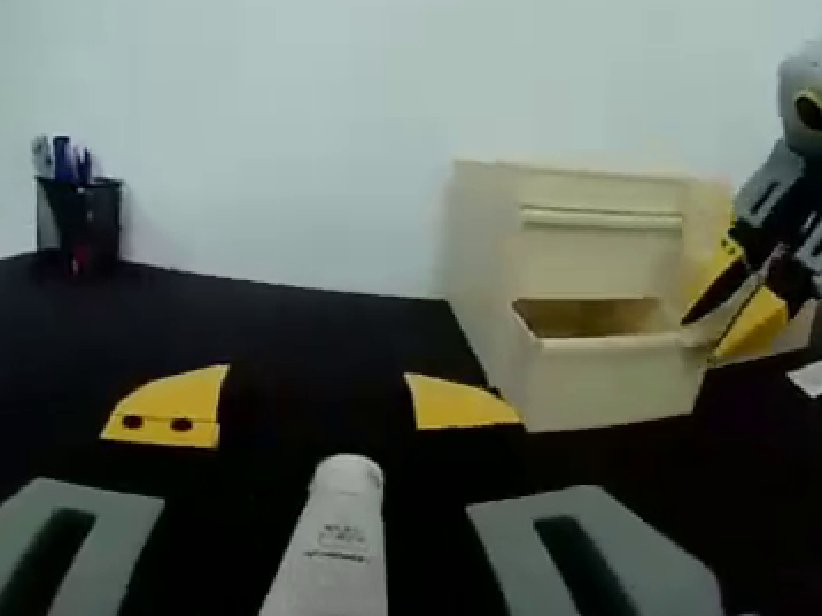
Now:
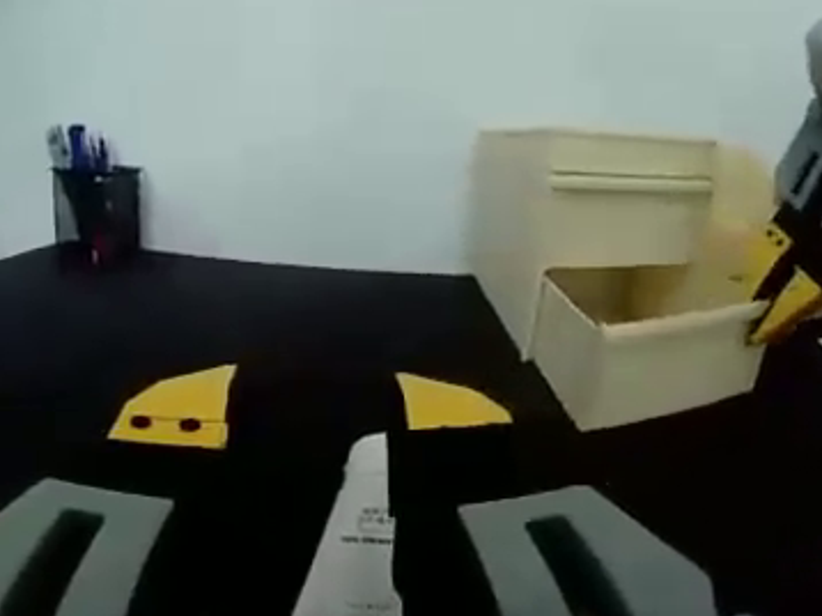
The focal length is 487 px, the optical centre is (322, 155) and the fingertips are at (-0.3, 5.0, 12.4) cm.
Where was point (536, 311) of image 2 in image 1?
[504, 340]
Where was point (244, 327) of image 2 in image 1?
[227, 337]
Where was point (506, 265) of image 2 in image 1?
[477, 293]
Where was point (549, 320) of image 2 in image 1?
[514, 348]
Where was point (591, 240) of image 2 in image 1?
[561, 271]
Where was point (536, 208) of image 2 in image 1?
[508, 238]
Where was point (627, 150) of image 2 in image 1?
[601, 186]
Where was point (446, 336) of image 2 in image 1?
[421, 356]
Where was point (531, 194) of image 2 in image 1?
[504, 224]
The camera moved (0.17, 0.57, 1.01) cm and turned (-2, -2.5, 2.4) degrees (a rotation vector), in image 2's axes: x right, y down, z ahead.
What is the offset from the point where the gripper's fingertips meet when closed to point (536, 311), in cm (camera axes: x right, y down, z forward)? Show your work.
Match in image 1: (504, 340)
Lens distortion: too large to triangulate
Estimated depth ~ 27.2 cm
Right of the camera ~ 13.3 cm
Down from the camera ~ 9.7 cm
Offset = (right, down, depth) - fingertips = (13.3, 9.7, 27.2) - (-0.3, 5.0, 12.4) = (13.6, 4.7, 14.8) cm
Would closing now pinch that exact spot? no
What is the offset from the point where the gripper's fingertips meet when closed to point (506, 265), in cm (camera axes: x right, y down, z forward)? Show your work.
Match in image 1: (477, 293)
Lens distortion: small
With the camera's turn undone = (477, 293) rotated by (2, 2.5, -2.4) degrees = (505, 270)
Disparity in y = 270 - 265 = 5 px, too small to triangulate
Estimated depth ~ 34.5 cm
Right of the camera ~ 14.0 cm
Down from the camera ~ 8.4 cm
Offset = (right, down, depth) - fingertips = (14.0, 8.4, 34.5) - (-0.3, 5.0, 12.4) = (14.3, 3.4, 22.1) cm
Would closing now pinch that exact spot? no
